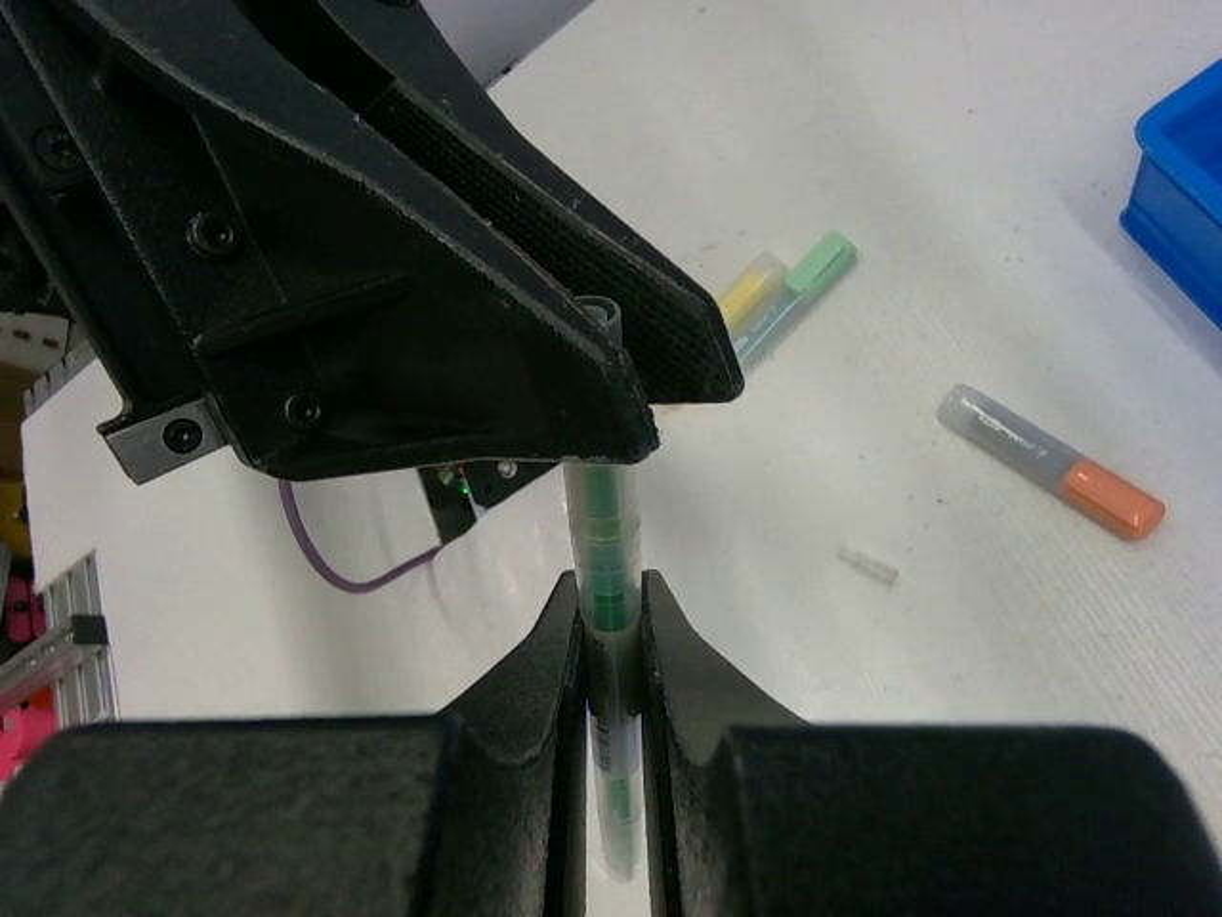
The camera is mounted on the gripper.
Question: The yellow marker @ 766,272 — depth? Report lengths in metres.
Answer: Looking through the camera, the yellow marker @ 766,272 is about 0.479 m away.

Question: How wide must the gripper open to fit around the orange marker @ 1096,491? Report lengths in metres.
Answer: The orange marker @ 1096,491 is approximately 0.024 m in width.

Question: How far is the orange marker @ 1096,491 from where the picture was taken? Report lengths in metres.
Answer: The camera depth at the orange marker @ 1096,491 is 0.370 m.

